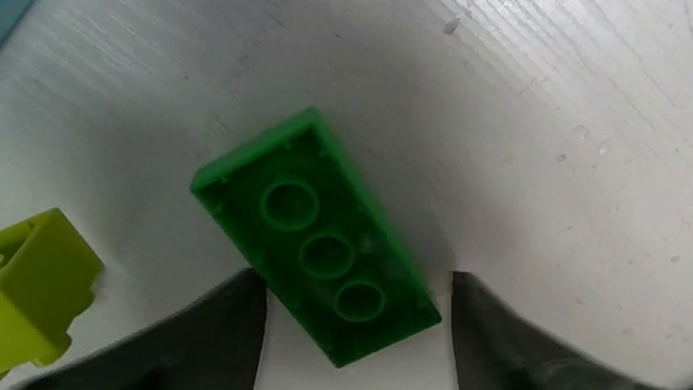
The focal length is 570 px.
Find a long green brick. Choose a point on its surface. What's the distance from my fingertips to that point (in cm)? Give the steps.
Where the fingertips would meet: at (355, 282), depth ≈ 14.9 cm
Long green brick: at (286, 194), depth ≈ 13.0 cm
Forward = object depth - fingertip depth = 13.0 - 14.9 = -1.9 cm
Right of the fingertips ≈ -1.5 cm
Down from the fingertips ≈ -2.2 cm
Straight-line distance = √(forward² + right² + down²) = √((-1.9)² + (-1.5)² + (-2.2)²) = 3.3 cm
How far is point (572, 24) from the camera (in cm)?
12.5
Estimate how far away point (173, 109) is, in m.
0.127
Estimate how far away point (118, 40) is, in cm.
11.9
